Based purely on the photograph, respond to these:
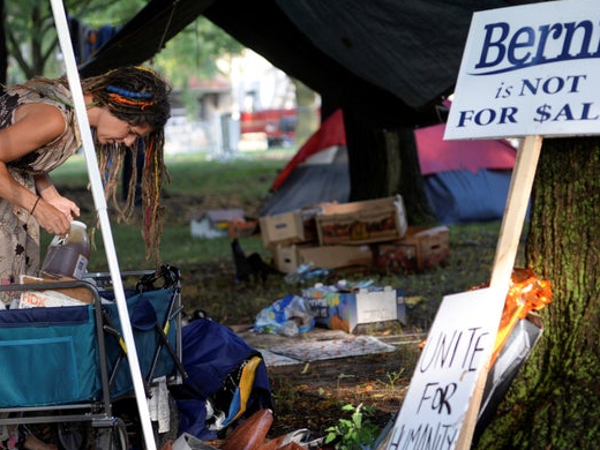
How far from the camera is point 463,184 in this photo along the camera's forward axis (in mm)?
13597

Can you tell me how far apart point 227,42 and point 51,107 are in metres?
31.2

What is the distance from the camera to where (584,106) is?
3.35 meters

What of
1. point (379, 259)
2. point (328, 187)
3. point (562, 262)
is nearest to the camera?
point (562, 262)

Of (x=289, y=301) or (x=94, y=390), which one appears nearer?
(x=94, y=390)

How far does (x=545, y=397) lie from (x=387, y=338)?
3391mm

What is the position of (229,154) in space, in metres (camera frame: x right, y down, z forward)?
(-2.19, -2.19, 35.08)

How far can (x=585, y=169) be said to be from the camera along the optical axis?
352cm

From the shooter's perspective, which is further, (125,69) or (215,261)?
(215,261)

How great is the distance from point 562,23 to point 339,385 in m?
2.66

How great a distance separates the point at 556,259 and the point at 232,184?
18.6 meters

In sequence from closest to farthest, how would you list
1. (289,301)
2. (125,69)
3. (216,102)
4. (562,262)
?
(562,262) → (125,69) → (289,301) → (216,102)

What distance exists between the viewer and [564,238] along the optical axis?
3.57 metres

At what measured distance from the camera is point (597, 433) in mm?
3336

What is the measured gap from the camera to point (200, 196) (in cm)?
1921

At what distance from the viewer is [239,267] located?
941 centimetres

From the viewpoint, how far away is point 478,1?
7.04m

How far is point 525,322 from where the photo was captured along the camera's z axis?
142 inches

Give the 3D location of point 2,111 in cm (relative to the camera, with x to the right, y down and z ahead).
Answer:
(-116, -44, 439)

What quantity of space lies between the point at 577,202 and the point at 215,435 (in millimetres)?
1917

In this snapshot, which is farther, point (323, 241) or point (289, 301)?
point (323, 241)

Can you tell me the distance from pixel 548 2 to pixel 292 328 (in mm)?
3970

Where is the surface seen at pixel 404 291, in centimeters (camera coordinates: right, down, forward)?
(73, 46, 797)
